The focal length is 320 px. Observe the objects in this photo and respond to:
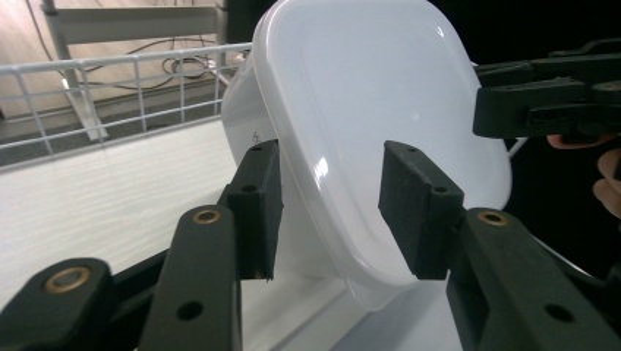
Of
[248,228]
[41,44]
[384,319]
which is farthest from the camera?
[41,44]

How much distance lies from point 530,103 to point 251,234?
0.14 m

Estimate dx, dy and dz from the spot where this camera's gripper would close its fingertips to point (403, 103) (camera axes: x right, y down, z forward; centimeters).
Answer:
(4.1, -4.2, 6.4)

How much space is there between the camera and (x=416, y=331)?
14.28 inches

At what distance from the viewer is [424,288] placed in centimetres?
40.5

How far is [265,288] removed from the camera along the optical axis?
34.1 cm

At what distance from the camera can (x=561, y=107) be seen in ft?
0.45

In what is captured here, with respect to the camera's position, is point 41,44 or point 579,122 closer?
point 579,122

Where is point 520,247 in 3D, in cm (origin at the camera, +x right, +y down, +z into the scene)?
(4.0, 1.4, 6.1)

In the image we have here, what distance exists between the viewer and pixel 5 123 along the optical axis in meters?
1.23

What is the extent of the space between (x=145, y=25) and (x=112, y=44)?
0.31 metres

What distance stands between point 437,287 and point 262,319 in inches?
9.16

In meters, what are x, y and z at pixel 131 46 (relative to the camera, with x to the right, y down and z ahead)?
(-0.910, -0.659, 1.600)

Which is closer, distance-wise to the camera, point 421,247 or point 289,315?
point 421,247

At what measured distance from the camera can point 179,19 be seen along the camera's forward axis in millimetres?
1418

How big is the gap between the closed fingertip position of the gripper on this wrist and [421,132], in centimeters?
8.4

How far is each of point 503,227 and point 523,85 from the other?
109 mm

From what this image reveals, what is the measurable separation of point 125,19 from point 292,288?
57.44 inches

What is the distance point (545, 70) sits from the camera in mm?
176

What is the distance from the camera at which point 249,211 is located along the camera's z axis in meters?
0.07

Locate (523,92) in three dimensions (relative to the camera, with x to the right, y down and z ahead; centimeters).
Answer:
(9.3, -3.6, 13.9)

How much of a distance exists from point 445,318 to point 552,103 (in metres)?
0.32

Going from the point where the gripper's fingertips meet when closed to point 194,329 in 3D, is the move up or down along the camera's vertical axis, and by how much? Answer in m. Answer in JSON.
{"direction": "down", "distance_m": 0.019}

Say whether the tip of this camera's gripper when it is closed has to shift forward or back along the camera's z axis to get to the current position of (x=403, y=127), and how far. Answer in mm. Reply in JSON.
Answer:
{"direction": "forward", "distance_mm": 62}

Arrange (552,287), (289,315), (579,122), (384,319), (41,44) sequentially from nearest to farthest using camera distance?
(552,287), (579,122), (289,315), (384,319), (41,44)

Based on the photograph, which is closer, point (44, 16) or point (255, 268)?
point (255, 268)

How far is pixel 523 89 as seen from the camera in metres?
0.14
